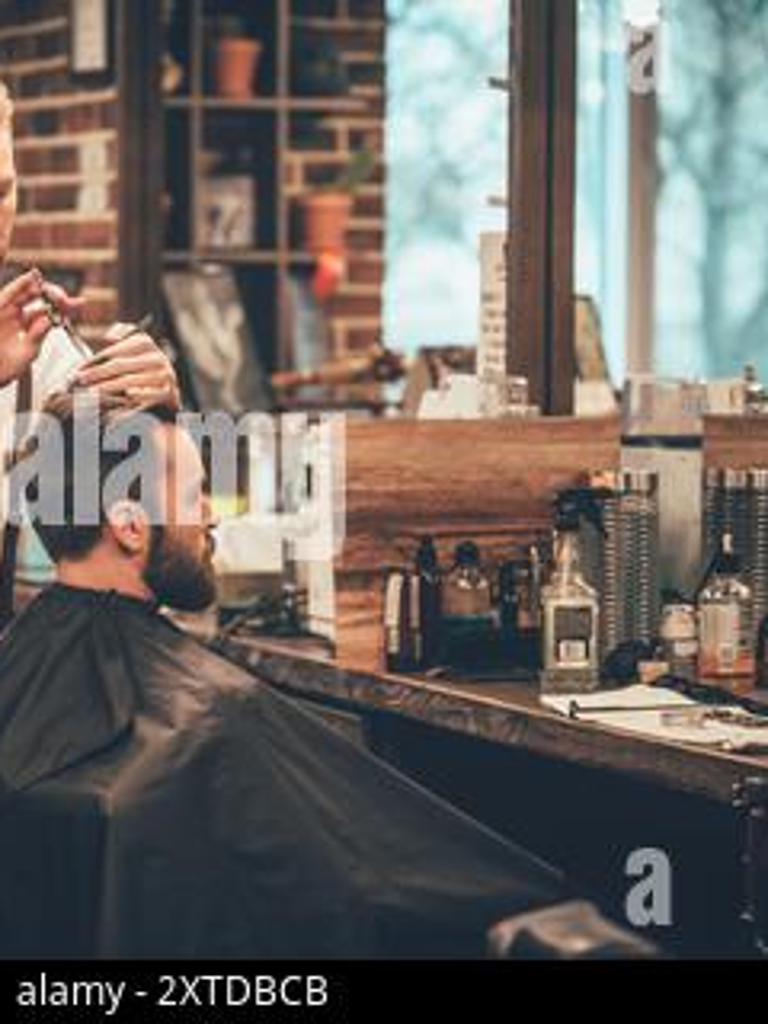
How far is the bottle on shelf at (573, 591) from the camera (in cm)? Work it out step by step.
Endpoints: (573, 489), (569, 694)
True size ≈ 25.7 cm
Apparent size = √((573 − 569)² + (694 − 489)²) = 205 px
Focal length ≈ 2560 px
Depth = focal length × true size / apparent size = 2560 × 25.7 / 205 = 320.9 cm
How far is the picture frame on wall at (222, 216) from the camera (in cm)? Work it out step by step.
Endpoints: (225, 174), (225, 250)
True size ≈ 18.1 cm
Apparent size = 250 − 174 = 76 px
Depth = focal length × true size / apparent size = 2560 × 18.1 / 76 = 609.7 cm
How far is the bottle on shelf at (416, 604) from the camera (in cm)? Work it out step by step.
Endpoints: (423, 535), (423, 673)
True size ≈ 18.2 cm
Apparent size = 673 − 535 = 138 px
Depth = focal length × true size / apparent size = 2560 × 18.2 / 138 = 337.6 cm
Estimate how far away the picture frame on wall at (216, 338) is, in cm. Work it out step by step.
Endpoints: (192, 265), (236, 413)
True size ≈ 34.5 cm
Apparent size = √((236 − 192)² + (413 − 265)²) = 154 px
Depth = focal length × true size / apparent size = 2560 × 34.5 / 154 = 573.5 cm
